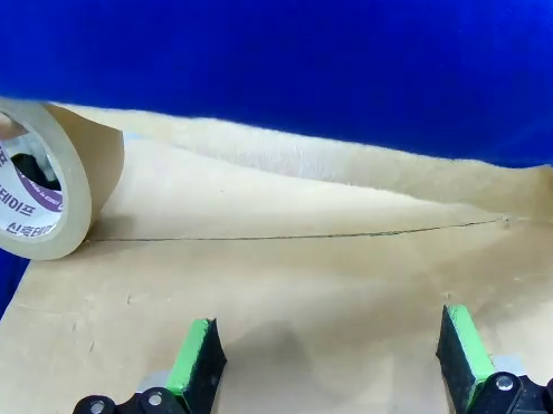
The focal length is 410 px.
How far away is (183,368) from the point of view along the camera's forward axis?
0.12m

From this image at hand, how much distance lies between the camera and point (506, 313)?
151 millimetres

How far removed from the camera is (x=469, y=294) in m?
0.17

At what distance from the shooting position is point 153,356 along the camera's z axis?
16.7cm

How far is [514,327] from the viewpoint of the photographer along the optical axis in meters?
0.14

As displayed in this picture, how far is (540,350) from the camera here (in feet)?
0.44

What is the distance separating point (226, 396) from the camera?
0.486 ft

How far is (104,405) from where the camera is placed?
9.3cm

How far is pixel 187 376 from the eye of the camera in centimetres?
11.1

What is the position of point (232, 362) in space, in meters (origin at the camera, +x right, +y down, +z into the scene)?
(-0.019, 0.065, 0.160)
